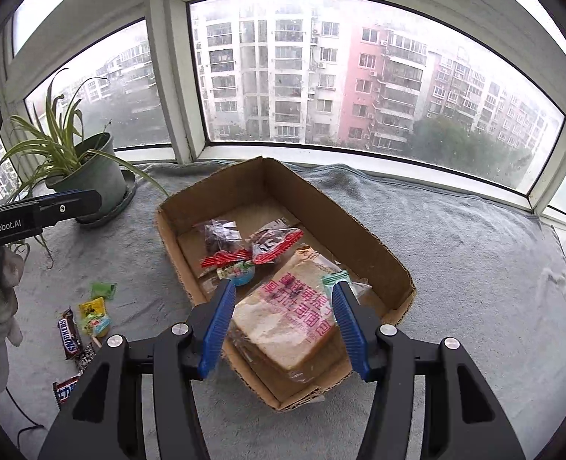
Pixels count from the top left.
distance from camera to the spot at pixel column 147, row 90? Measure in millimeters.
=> The camera is 323 mm from the spot at pixel column 147, row 90.
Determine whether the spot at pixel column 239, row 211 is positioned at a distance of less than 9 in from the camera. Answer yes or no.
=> no
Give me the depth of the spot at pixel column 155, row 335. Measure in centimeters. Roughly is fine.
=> About 21 cm.
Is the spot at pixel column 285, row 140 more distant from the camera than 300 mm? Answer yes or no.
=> yes
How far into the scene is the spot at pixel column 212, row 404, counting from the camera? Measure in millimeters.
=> 164 mm from the camera.
